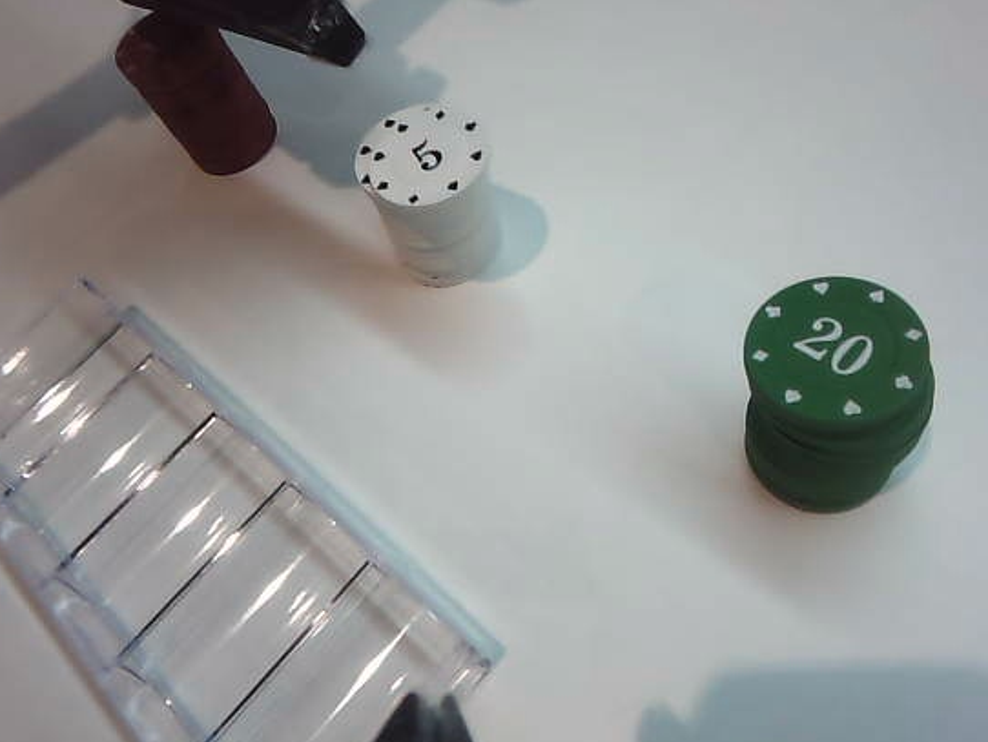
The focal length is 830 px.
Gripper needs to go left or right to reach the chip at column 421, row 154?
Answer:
I'd say left.
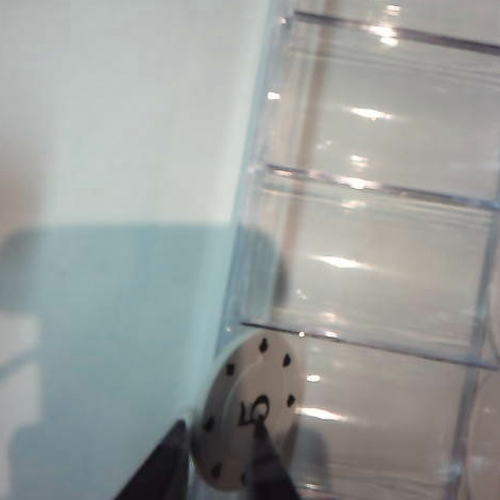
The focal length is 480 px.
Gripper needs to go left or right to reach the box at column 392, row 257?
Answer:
I'd say right.
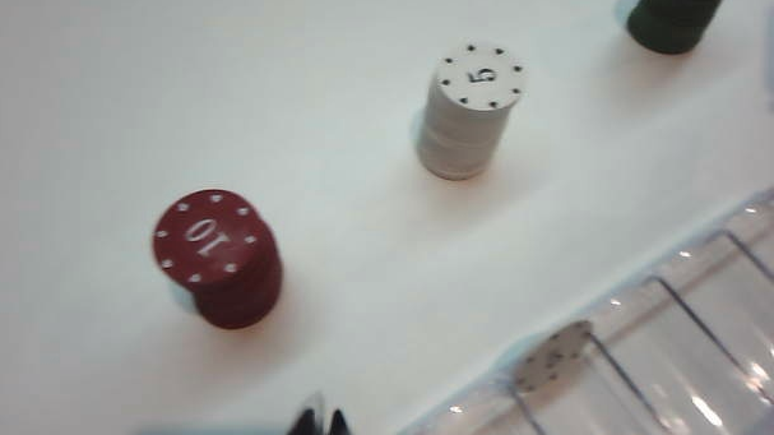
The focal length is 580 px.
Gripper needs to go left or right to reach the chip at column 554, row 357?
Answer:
I'd say right.
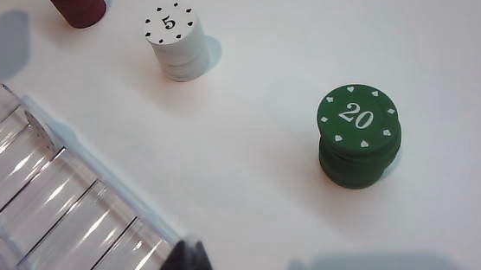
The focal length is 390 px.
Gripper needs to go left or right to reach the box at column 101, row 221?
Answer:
I'd say left.
